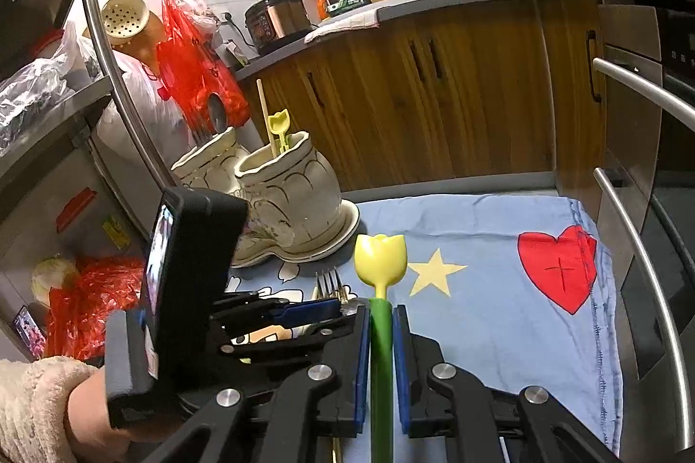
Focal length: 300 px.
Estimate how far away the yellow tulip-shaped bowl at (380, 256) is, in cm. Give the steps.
Physical size ~ 2.4 cm
Edges: (354, 266), (407, 266)
Size in pixels = 407 - 354 = 53 px
Depth = focal length * physical size / size in pixels = 300 * 2.4 / 53 = 13.6 cm
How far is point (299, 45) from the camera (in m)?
0.862
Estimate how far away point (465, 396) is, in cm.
6.7
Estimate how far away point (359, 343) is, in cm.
9.5
